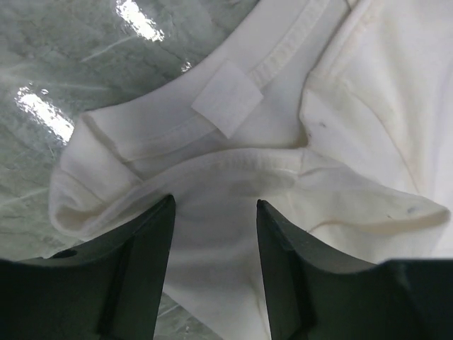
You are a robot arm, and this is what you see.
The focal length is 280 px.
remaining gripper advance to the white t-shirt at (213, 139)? 2.4 cm
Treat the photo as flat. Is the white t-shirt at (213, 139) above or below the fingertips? above
